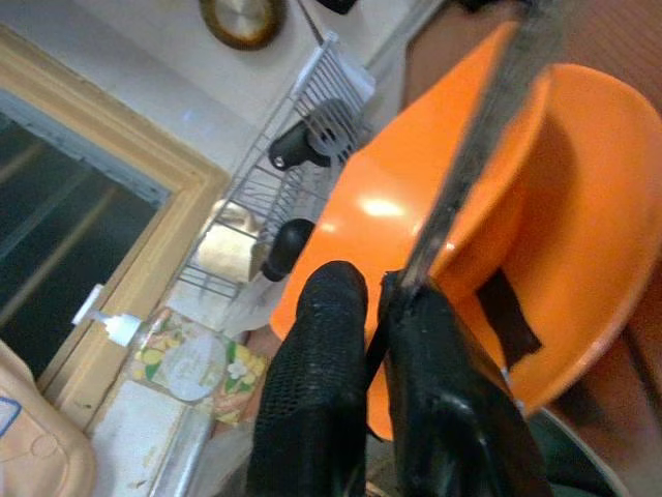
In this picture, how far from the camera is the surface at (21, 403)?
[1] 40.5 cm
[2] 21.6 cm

[1] 40.5 cm

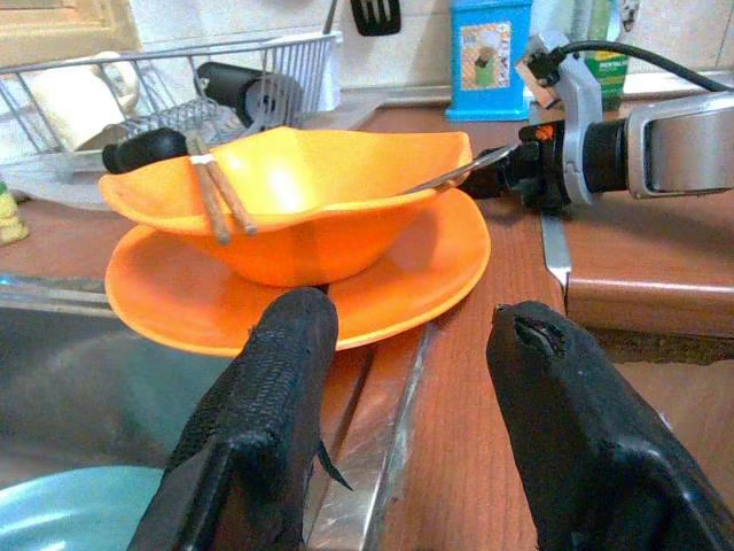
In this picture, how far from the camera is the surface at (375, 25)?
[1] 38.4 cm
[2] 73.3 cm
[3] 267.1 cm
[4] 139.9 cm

[2] 73.3 cm

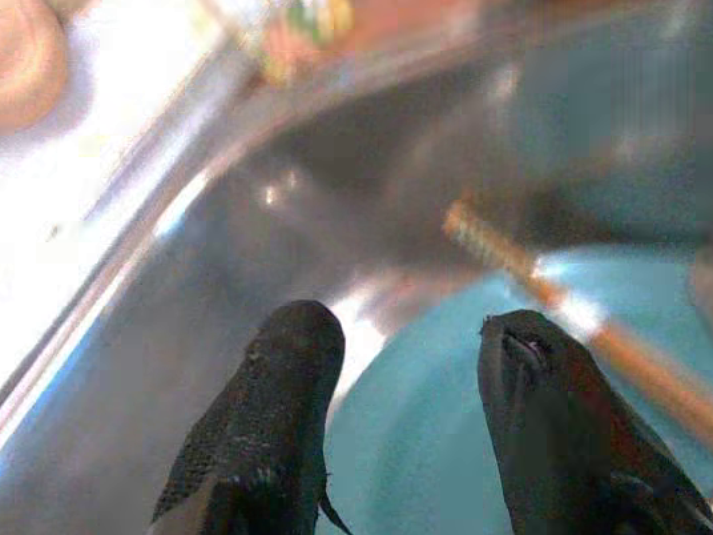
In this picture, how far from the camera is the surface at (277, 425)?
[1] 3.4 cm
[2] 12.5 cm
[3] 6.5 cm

[3] 6.5 cm

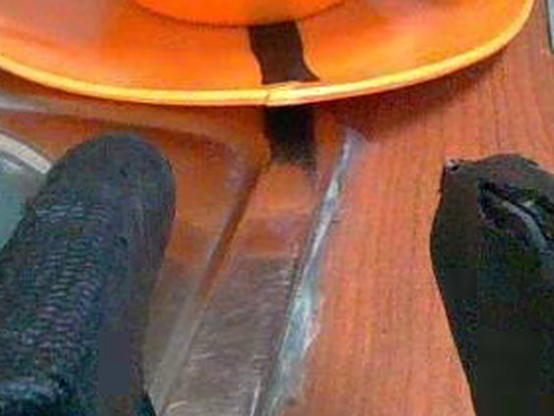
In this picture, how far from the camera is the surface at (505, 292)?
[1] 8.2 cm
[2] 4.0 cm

[1] 8.2 cm

